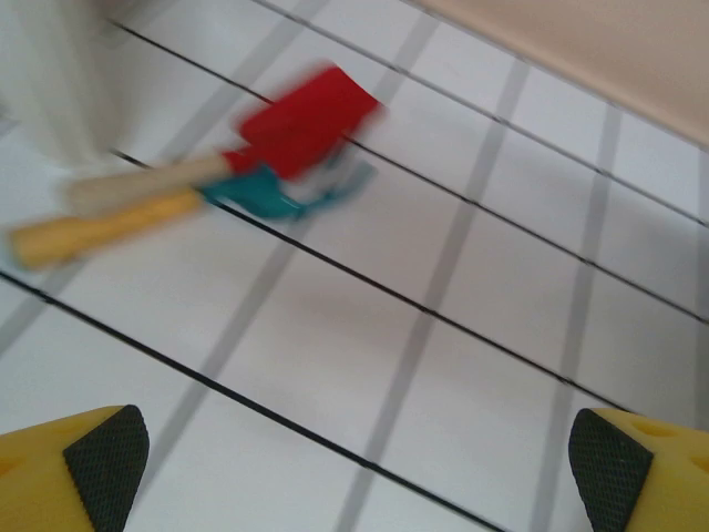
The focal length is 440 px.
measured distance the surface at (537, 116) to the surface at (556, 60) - 10 cm
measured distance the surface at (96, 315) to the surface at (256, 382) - 10 cm
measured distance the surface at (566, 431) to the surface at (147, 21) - 43 cm
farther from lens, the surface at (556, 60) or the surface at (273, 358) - The surface at (556, 60)
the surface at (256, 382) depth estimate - 24 cm
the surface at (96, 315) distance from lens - 24 cm
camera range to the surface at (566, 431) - 27 cm
